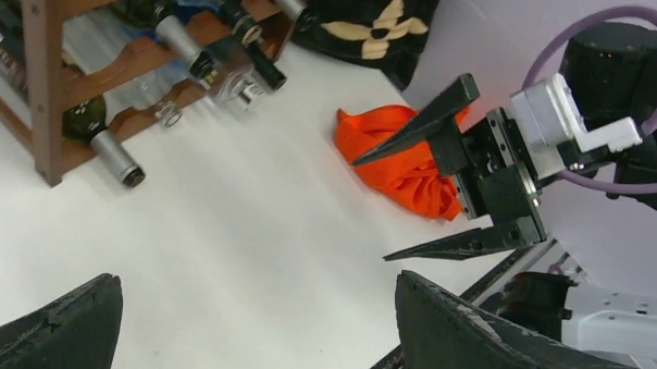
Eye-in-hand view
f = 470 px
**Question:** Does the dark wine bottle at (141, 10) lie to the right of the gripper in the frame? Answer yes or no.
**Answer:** no

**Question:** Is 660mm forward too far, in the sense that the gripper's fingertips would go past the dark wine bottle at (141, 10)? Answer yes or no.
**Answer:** yes

